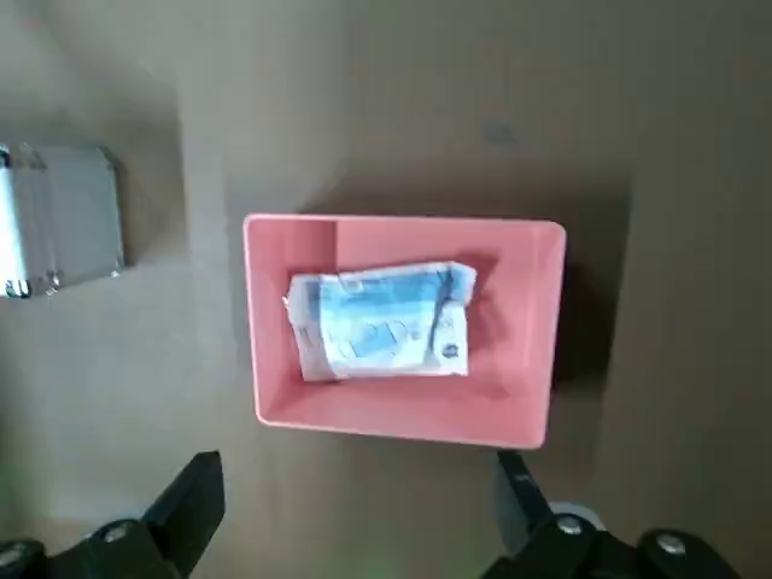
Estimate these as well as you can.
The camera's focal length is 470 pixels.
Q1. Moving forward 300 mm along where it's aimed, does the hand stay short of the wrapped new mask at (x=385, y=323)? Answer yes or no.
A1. Yes

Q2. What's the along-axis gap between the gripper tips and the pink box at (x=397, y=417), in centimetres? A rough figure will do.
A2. 38

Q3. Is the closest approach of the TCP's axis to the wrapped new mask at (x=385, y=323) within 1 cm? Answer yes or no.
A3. No

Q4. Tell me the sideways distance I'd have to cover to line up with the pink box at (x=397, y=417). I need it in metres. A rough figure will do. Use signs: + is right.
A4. 0.02

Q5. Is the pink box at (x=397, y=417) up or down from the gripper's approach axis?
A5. down

